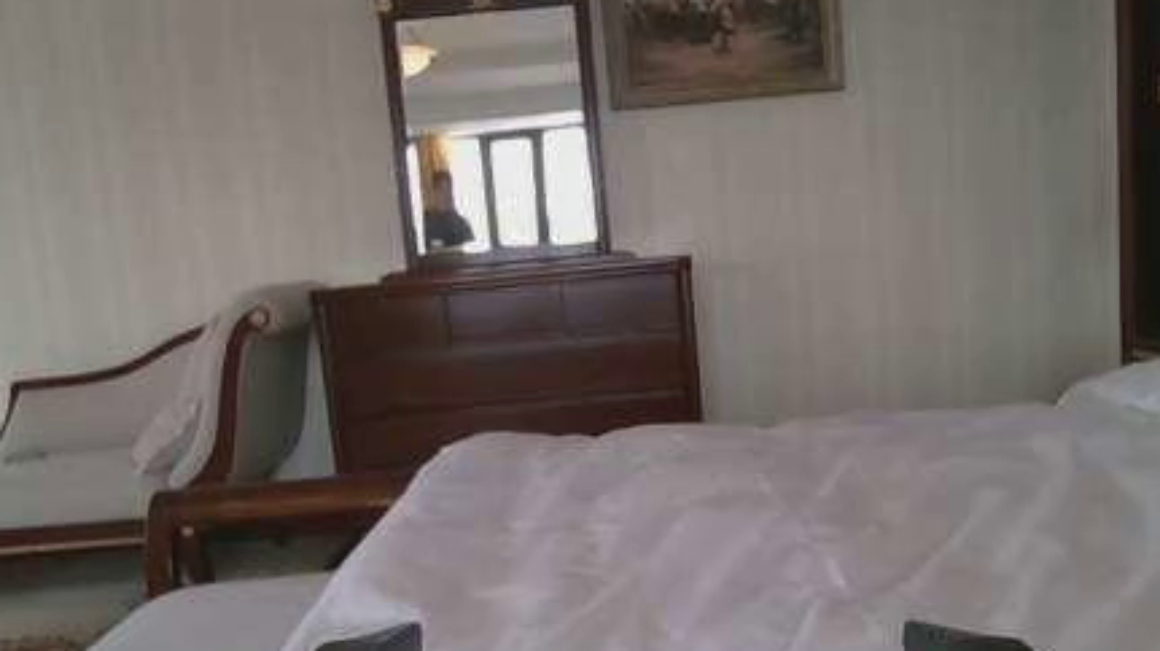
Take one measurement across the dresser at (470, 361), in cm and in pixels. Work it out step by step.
Actual size ≈ 114.6 cm
Edges: (326, 382), (693, 329)
Size in pixels = √((693 - 326)² + (382 - 329)²) = 371 px
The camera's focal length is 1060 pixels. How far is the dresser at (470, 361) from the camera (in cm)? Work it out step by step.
Distance from the camera = focal length · actual size / size in pixels = 1060 · 114.6 / 371 = 327.4 cm
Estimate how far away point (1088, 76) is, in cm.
366.4
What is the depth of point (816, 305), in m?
3.753
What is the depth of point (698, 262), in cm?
372.2
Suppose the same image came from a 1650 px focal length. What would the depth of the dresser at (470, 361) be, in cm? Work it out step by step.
Distance from the camera = focal length · actual size / size in pixels = 1650 · 114.6 / 371 = 509.7 cm
